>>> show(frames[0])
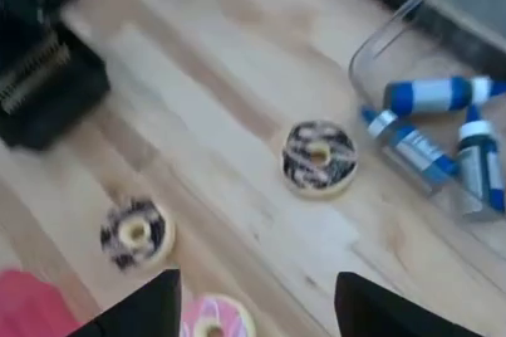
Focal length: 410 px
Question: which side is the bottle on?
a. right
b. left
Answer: a

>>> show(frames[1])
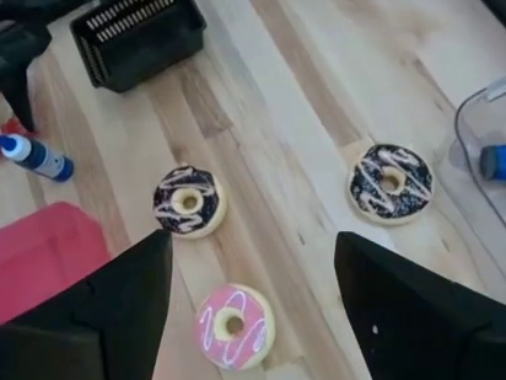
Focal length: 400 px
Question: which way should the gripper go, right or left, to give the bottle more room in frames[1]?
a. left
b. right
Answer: b

